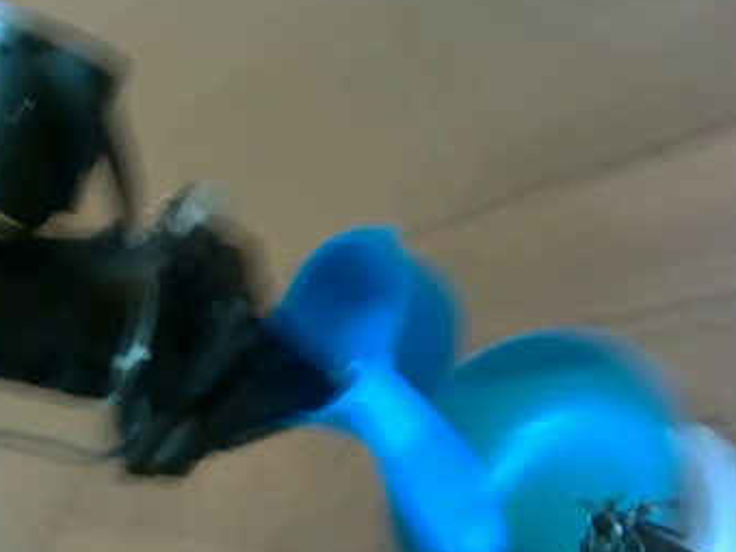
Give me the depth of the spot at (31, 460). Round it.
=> About 94cm
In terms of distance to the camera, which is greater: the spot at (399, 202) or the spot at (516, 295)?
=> The spot at (399, 202)
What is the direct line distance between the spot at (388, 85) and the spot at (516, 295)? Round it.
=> About 21cm
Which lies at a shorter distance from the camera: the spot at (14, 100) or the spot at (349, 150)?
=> The spot at (14, 100)
